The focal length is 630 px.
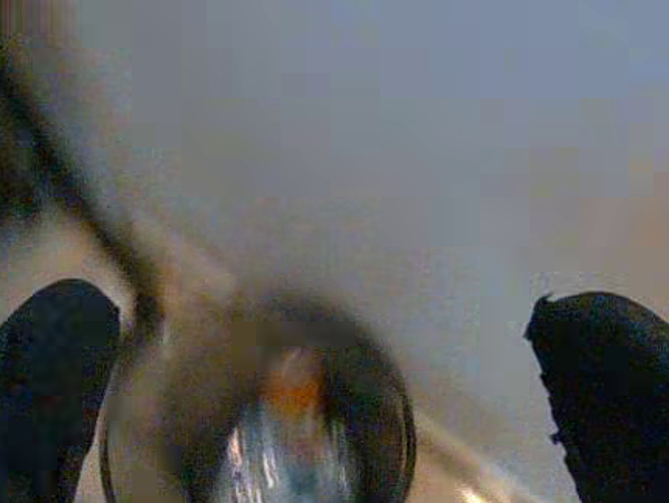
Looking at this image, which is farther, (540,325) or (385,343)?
(385,343)

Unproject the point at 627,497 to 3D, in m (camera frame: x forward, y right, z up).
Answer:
(0.080, 0.036, -0.031)

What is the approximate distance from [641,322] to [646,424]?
1.5 cm

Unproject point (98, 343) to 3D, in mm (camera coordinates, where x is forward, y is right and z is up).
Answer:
(90, -35, -14)

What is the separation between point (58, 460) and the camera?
0.072 m

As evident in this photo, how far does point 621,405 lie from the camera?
3.25 inches

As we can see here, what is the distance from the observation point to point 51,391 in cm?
7.4

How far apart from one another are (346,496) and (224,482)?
5.29 inches

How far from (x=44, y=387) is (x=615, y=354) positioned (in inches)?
2.89

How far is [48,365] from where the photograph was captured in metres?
0.075

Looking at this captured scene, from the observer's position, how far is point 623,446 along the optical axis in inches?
3.21

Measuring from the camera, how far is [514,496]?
2.169 ft

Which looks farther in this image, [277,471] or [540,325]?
[277,471]

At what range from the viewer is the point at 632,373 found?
0.268 ft

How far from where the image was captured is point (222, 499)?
0.664m

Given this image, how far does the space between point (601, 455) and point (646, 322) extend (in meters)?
0.019

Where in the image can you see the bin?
(391,443)
